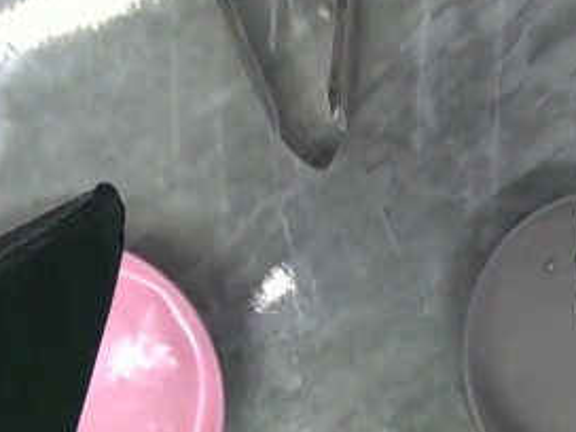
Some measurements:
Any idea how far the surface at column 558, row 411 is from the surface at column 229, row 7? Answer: about 18.9 cm
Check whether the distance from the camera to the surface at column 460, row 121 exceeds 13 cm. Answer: yes
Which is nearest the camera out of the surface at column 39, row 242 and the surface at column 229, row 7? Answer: the surface at column 39, row 242
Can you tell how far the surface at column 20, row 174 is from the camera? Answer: about 29.6 cm
